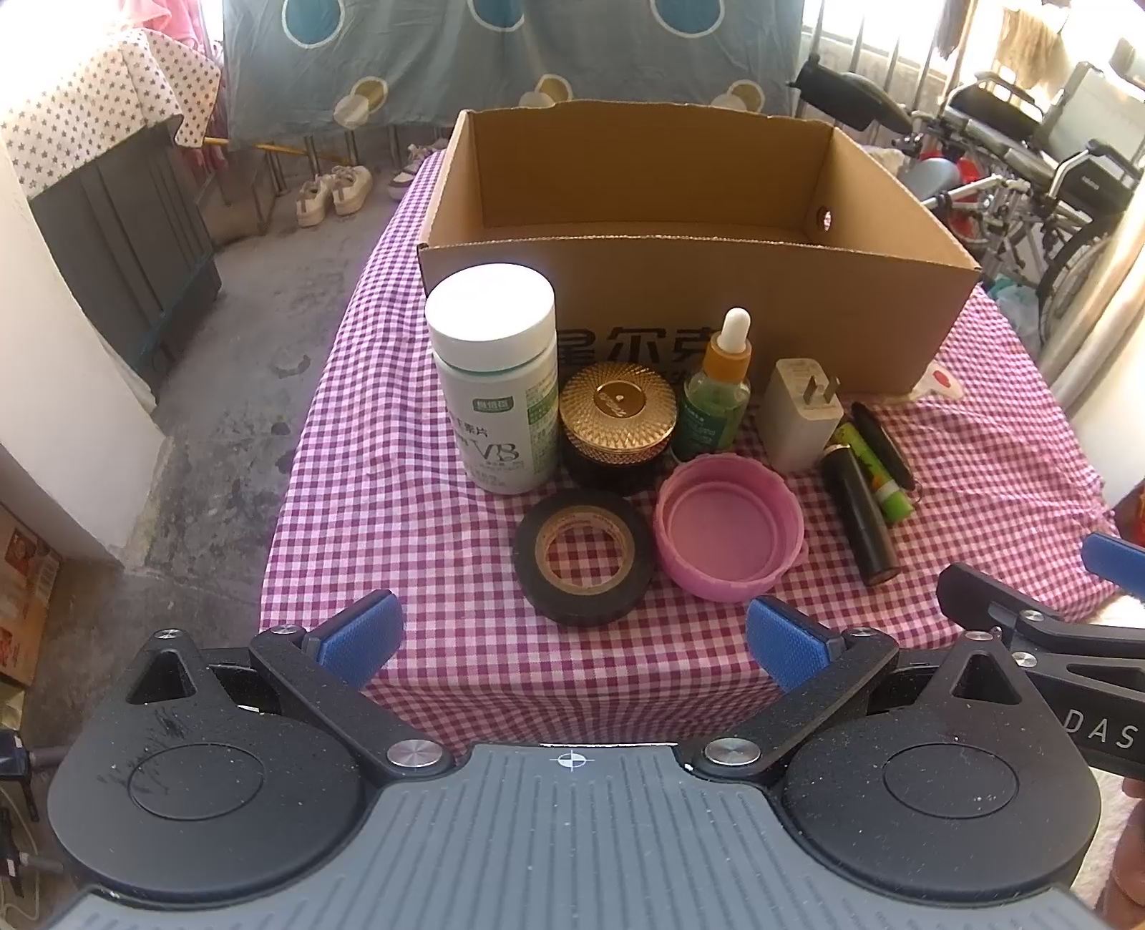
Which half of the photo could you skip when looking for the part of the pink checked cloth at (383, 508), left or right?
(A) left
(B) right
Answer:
(B) right
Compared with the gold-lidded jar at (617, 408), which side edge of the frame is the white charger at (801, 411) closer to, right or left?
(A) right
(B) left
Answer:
(A) right
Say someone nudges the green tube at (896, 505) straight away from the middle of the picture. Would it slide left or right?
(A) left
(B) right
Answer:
(B) right
